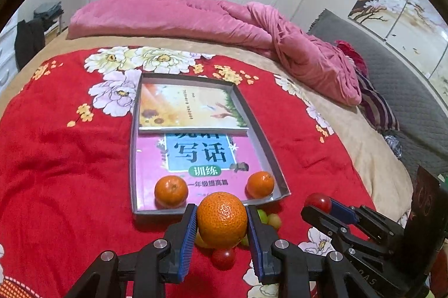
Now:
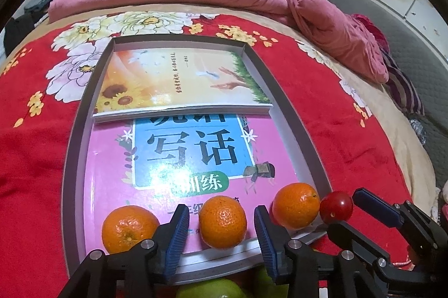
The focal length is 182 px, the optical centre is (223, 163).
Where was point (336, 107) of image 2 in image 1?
[298, 129]
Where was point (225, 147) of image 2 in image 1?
[219, 152]
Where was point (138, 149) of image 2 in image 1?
[169, 150]
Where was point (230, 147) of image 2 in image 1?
[222, 152]
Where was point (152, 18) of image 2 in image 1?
[164, 55]
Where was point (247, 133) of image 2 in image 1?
[232, 145]
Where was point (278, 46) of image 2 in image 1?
[258, 83]
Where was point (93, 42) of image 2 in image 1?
[122, 71]
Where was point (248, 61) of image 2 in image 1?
[235, 97]
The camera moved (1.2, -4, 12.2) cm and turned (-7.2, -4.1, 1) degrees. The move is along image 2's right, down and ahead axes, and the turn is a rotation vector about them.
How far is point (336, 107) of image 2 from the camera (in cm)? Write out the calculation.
Same point in image 1: (298, 129)
Lens distortion: too large to triangulate
Depth ≈ 27.2 cm
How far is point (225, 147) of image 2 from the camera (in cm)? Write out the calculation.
Same point in image 1: (219, 152)
Lens distortion: small
Without the rotation = (219, 152) rotated by (7.2, 4.1, -1) degrees = (232, 129)
Shift in y = 129 - 147 = -18 px
Pixels from centre = 129 - 163 = -34 px
Depth = (focal length × move down - pixels from centre × move ahead) / shift = (182 × (-4) - (-34) × 12.2) / (-18) = (-728 - (-414.8)) / (-18) = -313.2 / (-18) = 17.4 cm
